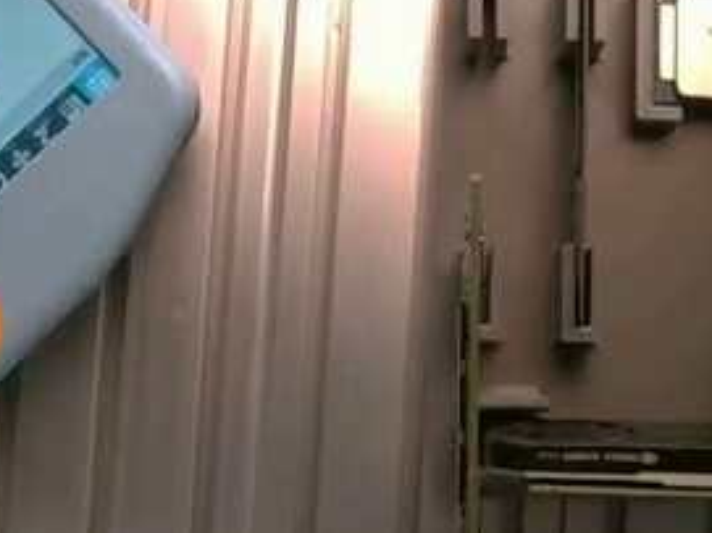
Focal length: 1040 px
Input: Depth reading at the spot at (124, 508), in cm?
Output: 39.9 centimeters
Input: How far does the spot at (27, 161) lie from the point of view of this shot, in cm?
Output: 38.1 centimeters
Input: please estimate depth for the spot at (605, 219)
(in cm)
Output: 39.4 centimeters
